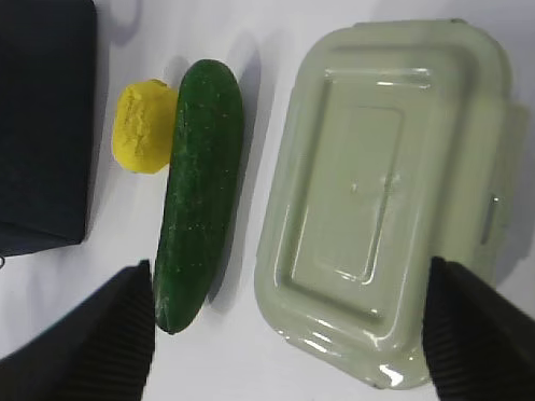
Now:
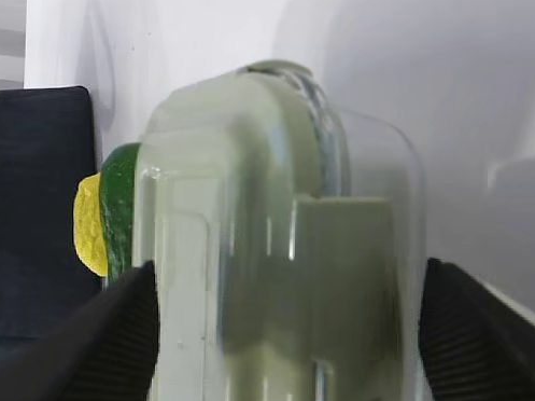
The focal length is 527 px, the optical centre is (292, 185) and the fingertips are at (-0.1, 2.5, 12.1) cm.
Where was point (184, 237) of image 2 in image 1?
[372, 123]
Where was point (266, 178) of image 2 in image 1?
[479, 87]
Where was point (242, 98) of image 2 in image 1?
[461, 36]
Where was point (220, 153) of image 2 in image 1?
[442, 69]
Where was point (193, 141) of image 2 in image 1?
[404, 60]
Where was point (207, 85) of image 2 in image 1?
[414, 25]
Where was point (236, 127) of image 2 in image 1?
[457, 54]
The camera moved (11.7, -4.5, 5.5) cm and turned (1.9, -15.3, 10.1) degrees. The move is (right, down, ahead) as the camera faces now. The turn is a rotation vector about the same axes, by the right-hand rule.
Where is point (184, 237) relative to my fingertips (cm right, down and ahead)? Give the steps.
Match in image 1: (372, 123)
Lens distortion: small
With the camera's turn undone = (372, 123) rotated by (-1.9, 15.3, -10.1) degrees = (512, 109)
Parallax in x = 512 - 184 = 328 px
Pixels from centre = 512 - 292 = 220 px
Depth = (focal length × move right - pixels from centre × move ahead) / parallax = (527 × 11.7 - 220 × 5.5) / 328 = (6165.9 - 1210) / 328 = 4955.9 / 328 = 15.1 cm
Right of the camera = (x - centre x) × depth / focal length = (184 - 292) × 15.1 / 527 = -3.1 cm
Down from the camera = (y - centre y) × depth / focal length = (237 - 185) × 15.1 / 527 = 1.5 cm
Offset = (right, down, depth) - fingertips = (-3.1, 1.5, 15.1) - (-0.1, 2.5, 12.1) = (-3.0, -1.0, 3.0) cm
Between the fingers? no
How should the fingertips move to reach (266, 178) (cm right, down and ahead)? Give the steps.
Match in image 1: (479, 87)
Lens distortion: small
With the camera's turn undone = (479, 87) rotated by (-1.9, 15.3, -10.1) degrees = (633, 44)
Parallax in x = 633 - 266 = 367 px
Pixels from centre = 633 - 292 = 341 px
Depth = (focal length × move right - pixels from centre × move ahead) / parallax = (527 × 11.7 - 341 × 5.5) / 367 = (6165.9 - 1875.5) / 367 = 4290.4 / 367 = 11.7 cm
Right of the camera = (x - centre x) × depth / focal length = (266 - 292) × 11.7 / 527 = -0.6 cm
Down from the camera = (y - centre y) × depth / focal length = (178 - 185) × 11.7 / 527 = -0.2 cm
Offset = (right, down, depth) - fingertips = (-0.6, -0.2, 11.7) - (-0.1, 2.5, 12.1) = (-0.5, -2.7, -0.4) cm
Between the fingers? no
